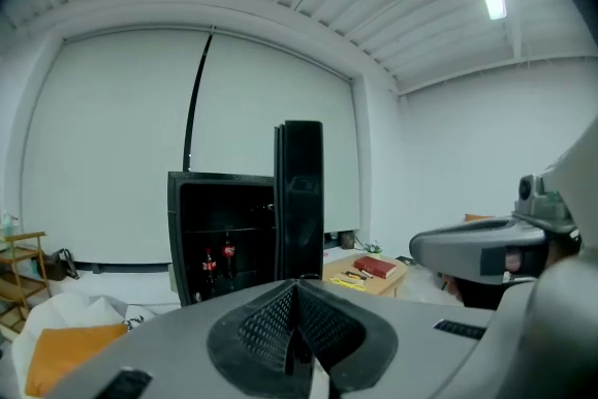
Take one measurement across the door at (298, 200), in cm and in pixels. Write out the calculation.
Actual size ≈ 4.2 cm
Opposite edges: (275, 200), (323, 200)
Size in the image = 323 − 275 = 48 px
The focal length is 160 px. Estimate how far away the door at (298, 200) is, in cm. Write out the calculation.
Distance = focal length × actual size ÷ size in the image = 160 × 4.2 ÷ 48 = 14.0 cm
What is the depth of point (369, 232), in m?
1.63
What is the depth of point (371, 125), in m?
1.58
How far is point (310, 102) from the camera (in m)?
1.41
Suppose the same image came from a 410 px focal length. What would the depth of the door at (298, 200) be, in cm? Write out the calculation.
Distance = focal length × actual size ÷ size in the image = 410 × 4.2 ÷ 48 = 35.9 cm
